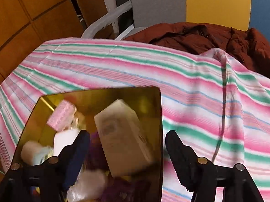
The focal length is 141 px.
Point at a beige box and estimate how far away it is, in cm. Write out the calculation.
Position in the image: (123, 138)
Edges: (102, 145), (142, 129)
Span in the image = sqrt((142 - 102)^2 + (145 - 129)^2) = 43 px
True span ≈ 5.8 cm
Depth = focal length * true span / span in the image = 141 * 5.8 / 43 = 19.0 cm
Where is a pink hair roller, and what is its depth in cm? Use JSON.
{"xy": [60, 115], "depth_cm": 26.2}
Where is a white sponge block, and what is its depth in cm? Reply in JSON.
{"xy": [65, 138], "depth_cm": 23.6}
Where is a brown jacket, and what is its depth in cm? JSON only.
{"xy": [242, 43], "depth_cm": 42.2}
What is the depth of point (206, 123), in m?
0.207
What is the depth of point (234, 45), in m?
0.448
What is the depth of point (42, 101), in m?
0.291
